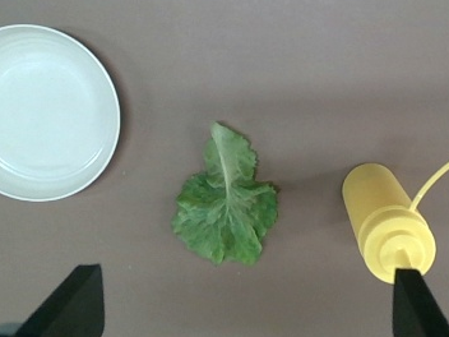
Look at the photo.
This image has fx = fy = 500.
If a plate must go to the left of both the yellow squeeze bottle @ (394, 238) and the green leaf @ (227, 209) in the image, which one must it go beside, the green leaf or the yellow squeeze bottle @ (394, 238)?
the green leaf
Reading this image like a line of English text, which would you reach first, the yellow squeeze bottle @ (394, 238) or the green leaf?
the green leaf
